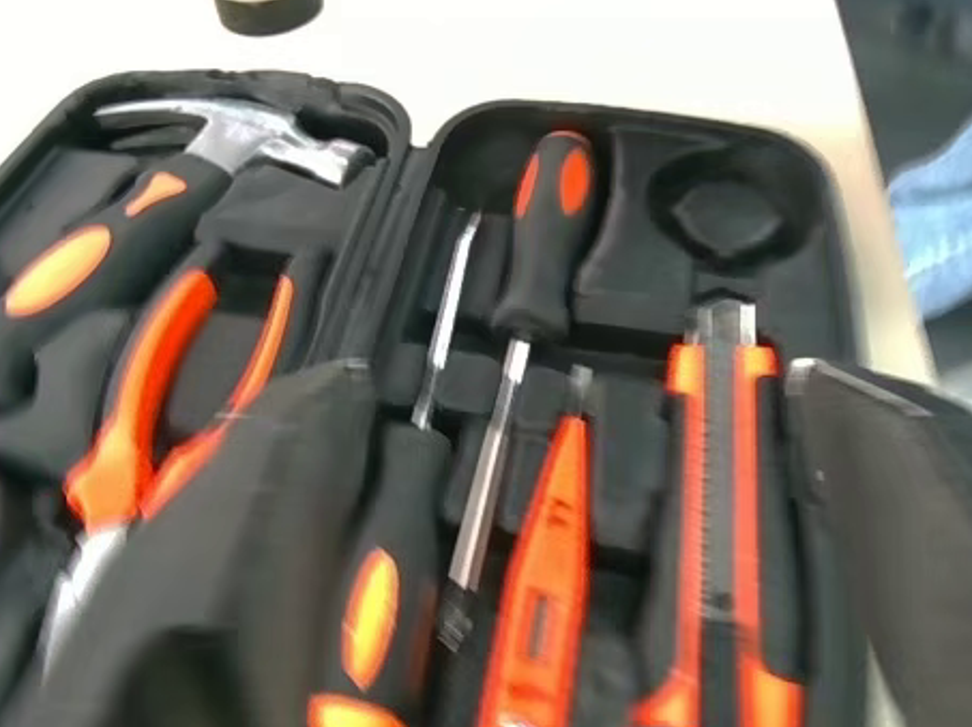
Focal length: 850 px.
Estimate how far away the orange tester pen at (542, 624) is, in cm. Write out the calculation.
Actual span ≈ 2.0 cm
Opposite edges: (498, 618), (583, 630)
Span in pixels = sqrt((583 - 498)^2 + (630 - 618)^2) = 86 px
Depth = focal length * actual span / span in pixels = 850 * 2.0 / 86 = 19.8 cm
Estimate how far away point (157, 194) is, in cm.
28.6
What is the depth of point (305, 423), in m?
0.082
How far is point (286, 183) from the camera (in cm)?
29.4
